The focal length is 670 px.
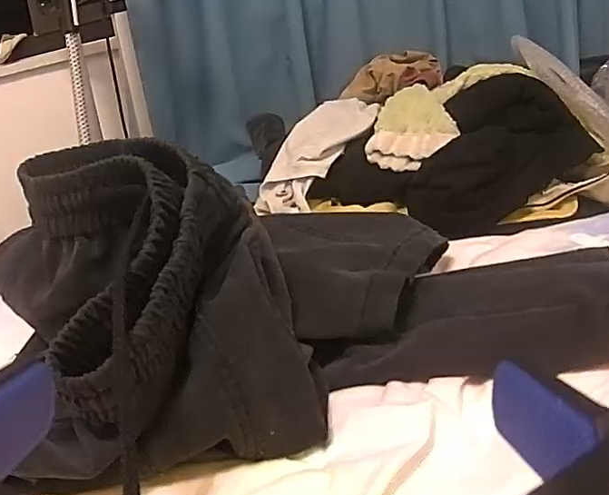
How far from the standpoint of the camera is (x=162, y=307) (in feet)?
1.244

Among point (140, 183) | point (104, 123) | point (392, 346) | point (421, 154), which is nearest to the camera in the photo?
point (140, 183)

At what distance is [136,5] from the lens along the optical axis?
138.6 centimetres

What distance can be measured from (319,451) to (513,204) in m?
0.782

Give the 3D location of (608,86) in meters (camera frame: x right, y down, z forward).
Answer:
(0.690, -0.352, 1.395)

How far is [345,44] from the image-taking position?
5.078 ft

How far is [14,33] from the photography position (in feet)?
5.813

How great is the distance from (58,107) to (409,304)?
146.1cm

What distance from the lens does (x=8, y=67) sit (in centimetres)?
167.5

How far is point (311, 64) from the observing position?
61.96 inches

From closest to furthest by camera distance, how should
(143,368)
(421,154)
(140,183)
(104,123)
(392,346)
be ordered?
(143,368)
(140,183)
(392,346)
(421,154)
(104,123)

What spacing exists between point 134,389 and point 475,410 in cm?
22.4

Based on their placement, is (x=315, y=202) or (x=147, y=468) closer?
(x=147, y=468)

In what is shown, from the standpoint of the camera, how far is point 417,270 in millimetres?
559

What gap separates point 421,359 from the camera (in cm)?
47.3

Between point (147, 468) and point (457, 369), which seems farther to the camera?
point (457, 369)

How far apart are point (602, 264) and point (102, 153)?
0.370 metres

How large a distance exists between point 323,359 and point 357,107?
94.4cm

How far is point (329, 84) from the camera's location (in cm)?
158.4

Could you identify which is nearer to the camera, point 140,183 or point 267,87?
point 140,183

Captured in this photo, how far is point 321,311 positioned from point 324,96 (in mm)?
1138

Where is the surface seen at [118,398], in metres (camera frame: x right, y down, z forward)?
(-0.098, 0.081, 0.348)

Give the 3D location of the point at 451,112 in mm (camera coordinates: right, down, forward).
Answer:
(266, -241, 1190)
